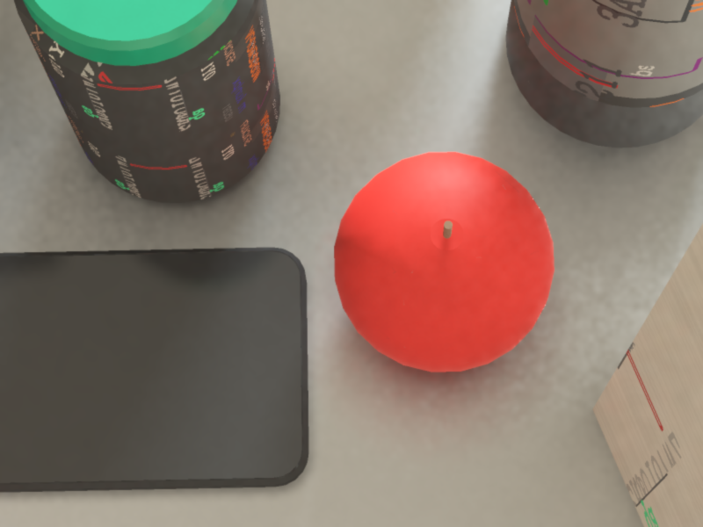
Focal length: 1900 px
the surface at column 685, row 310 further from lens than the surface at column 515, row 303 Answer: No
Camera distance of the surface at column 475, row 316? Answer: 56.2 centimetres
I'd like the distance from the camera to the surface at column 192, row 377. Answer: 60.6 centimetres
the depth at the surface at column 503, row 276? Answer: 56.1 centimetres
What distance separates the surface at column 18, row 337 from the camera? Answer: 61.0 centimetres
